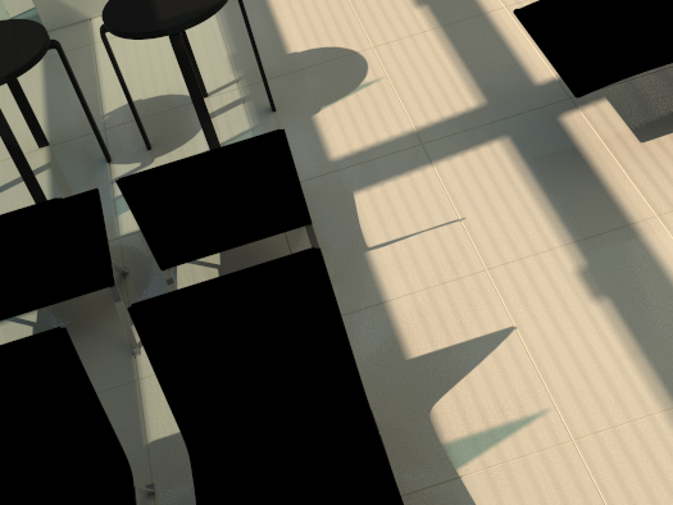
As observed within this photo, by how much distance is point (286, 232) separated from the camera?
5682 mm

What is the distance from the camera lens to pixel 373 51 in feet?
22.6

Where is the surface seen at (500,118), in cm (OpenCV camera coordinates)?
(87, -69, 604)

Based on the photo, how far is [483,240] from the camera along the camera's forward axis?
5279 millimetres

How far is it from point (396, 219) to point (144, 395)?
151cm

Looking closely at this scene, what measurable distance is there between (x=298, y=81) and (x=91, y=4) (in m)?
1.97

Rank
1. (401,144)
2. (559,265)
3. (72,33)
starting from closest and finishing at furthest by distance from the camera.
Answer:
(559,265)
(401,144)
(72,33)

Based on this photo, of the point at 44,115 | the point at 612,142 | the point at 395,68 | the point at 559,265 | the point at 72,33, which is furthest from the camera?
the point at 72,33

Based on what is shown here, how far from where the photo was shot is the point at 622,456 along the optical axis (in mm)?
4075

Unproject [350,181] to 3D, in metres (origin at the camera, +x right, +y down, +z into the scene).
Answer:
(0.08, -0.35, 5.90)

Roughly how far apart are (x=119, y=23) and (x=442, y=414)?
9.25ft

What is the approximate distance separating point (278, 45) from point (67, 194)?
1.67 metres

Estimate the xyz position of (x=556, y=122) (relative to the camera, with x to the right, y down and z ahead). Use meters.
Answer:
(1.14, -0.66, 5.90)

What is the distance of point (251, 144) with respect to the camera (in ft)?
15.5

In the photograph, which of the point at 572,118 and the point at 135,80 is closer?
the point at 572,118

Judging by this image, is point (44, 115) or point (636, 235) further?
point (44, 115)

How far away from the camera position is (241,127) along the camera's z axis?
258 inches

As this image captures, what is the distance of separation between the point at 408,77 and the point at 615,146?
1432 mm

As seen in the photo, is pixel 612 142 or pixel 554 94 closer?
pixel 612 142

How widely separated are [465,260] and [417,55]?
76.2 inches

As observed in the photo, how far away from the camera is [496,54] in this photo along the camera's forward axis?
6.56m

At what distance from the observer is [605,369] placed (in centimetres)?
445

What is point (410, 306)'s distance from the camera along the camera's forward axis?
16.5ft
